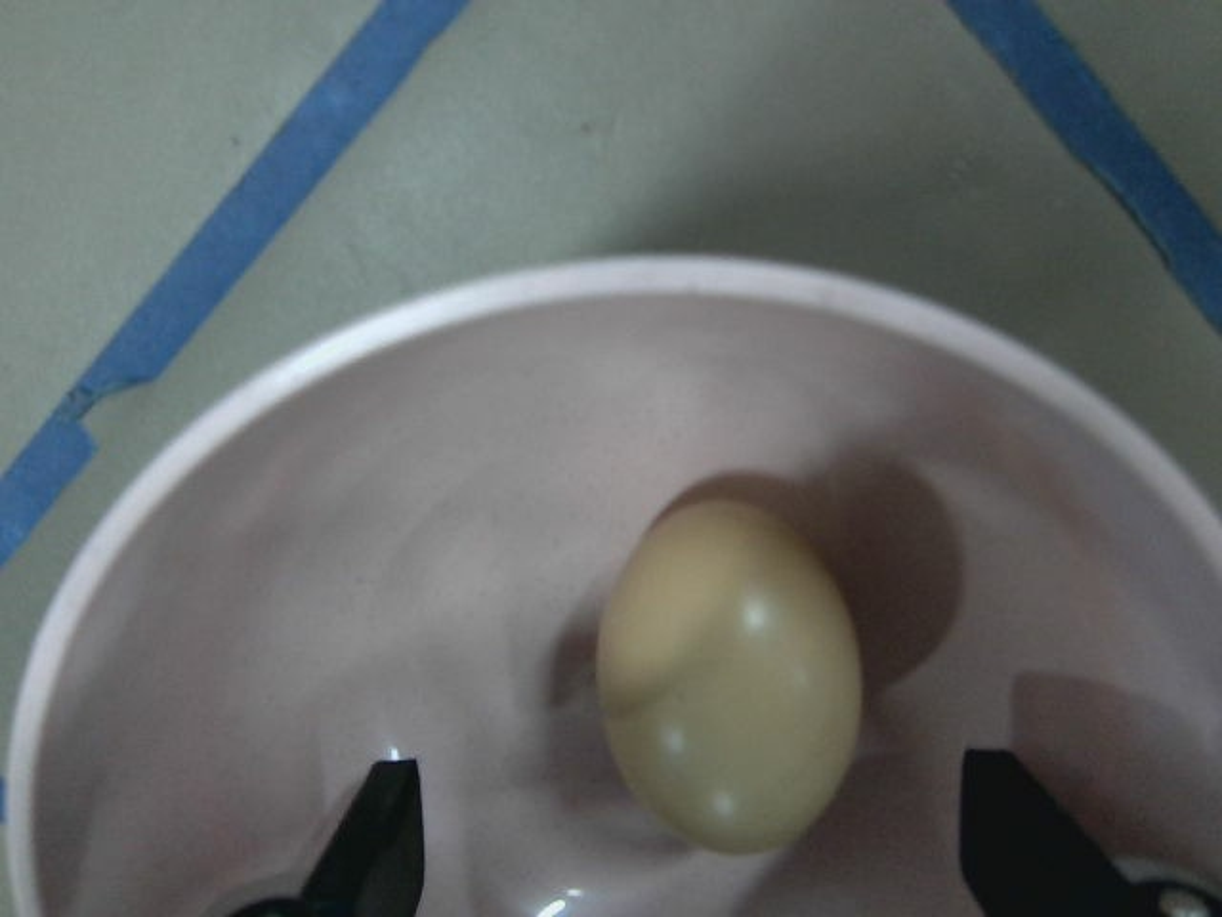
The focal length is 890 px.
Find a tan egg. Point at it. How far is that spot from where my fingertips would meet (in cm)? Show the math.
Where the fingertips would meet: pixel (684, 779), depth ≈ 16.0 cm
Tan egg: pixel (726, 669), depth ≈ 13.4 cm
Forward = object depth - fingertip depth = 13.4 - 16.0 = -2.6 cm
Right of the fingertips ≈ 0.4 cm
Down from the fingertips ≈ -2.6 cm
Distance = √(forward² + right² + down²) = √((-2.6)² + 0.4² + (-2.6)²) = 3.7 cm
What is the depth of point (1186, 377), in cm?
15.6
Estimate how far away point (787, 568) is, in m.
0.136
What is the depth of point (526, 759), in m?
0.168
